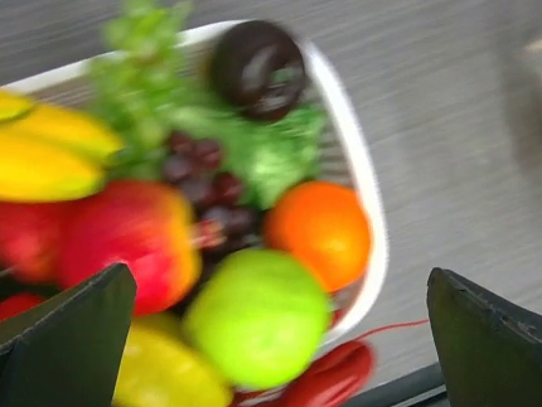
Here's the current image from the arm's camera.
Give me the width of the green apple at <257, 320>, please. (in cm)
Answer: about 7.2 centimeters
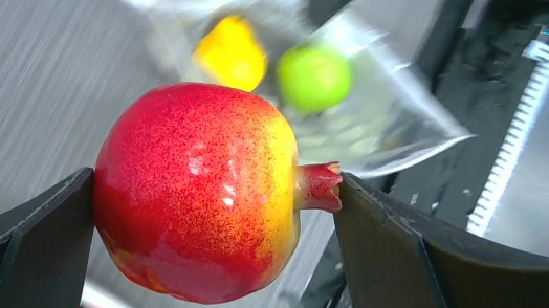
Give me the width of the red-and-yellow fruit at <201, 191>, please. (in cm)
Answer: about 7.2 centimeters
